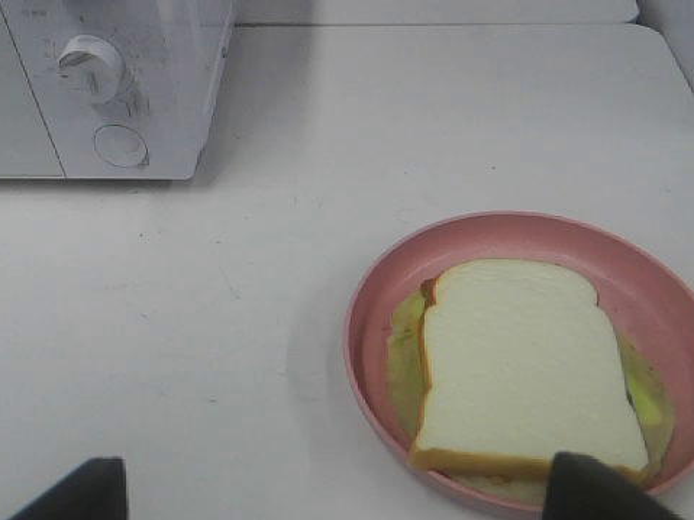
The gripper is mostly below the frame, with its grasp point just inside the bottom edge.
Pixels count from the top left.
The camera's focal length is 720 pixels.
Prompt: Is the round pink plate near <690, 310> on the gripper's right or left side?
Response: Right, as far as I can tell.

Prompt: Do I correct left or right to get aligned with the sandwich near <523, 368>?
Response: Right.

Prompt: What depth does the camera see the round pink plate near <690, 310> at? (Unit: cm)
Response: It's about 41.8 cm away.

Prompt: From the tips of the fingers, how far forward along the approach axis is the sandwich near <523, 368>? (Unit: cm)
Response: About 23.0 cm.

